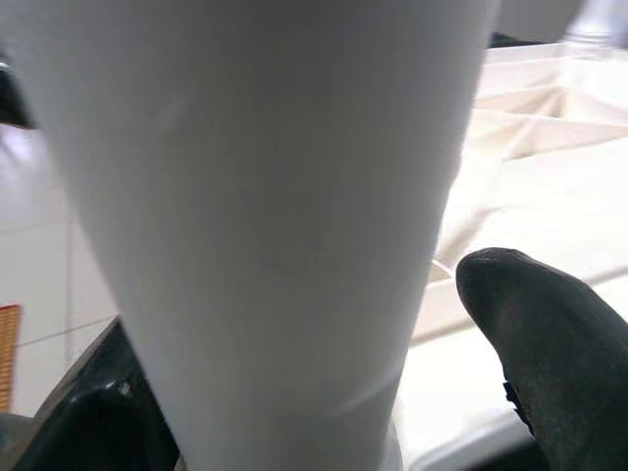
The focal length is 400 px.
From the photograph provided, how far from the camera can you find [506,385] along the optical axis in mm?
85

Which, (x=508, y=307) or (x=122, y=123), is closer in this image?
(x=122, y=123)

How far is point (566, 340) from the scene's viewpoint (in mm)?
65

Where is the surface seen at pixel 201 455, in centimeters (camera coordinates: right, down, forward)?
(-1.9, 3.8, 6.6)

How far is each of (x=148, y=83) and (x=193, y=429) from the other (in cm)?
5.4

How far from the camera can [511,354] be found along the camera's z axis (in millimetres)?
77

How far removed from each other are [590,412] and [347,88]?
0.197ft

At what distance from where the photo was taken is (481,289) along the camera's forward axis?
90mm

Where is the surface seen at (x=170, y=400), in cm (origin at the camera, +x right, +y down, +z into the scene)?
(-2.4, 2.9, 6.6)

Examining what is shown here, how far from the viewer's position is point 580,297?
68 mm

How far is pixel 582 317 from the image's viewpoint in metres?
0.064

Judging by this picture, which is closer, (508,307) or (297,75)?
(297,75)

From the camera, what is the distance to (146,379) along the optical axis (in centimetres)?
6.5

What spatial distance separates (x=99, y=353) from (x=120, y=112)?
3.8 centimetres

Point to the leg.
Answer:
[276,215]

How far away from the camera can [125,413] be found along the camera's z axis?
0.199 feet
